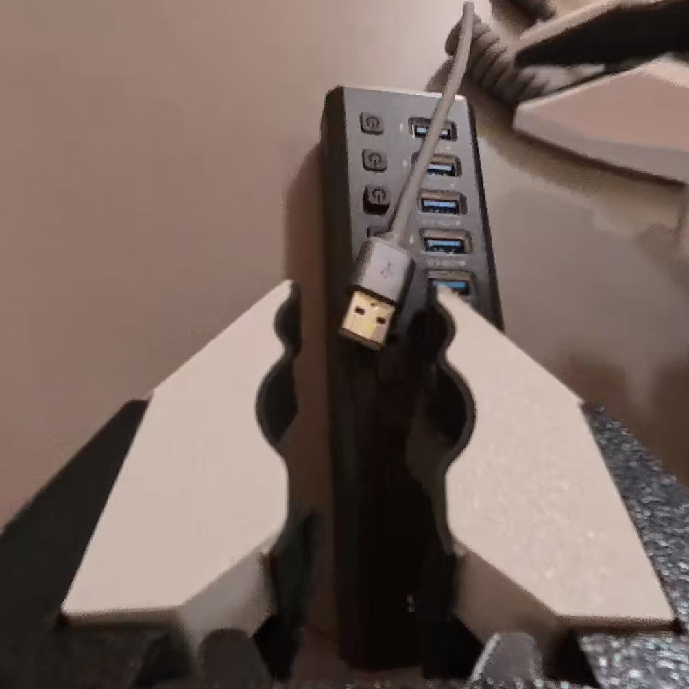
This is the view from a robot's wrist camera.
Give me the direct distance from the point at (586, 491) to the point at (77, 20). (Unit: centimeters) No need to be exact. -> Around 22 centimeters, point to point.
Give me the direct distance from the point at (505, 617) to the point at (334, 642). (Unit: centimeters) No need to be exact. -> Around 9 centimeters, point to point.
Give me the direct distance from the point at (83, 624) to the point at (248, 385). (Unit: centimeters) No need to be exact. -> Around 4 centimeters, point to point.
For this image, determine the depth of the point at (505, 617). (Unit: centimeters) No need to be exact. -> About 7 centimeters.
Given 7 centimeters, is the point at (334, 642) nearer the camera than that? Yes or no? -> No.
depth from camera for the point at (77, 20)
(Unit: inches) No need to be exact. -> It's about 8 inches away.
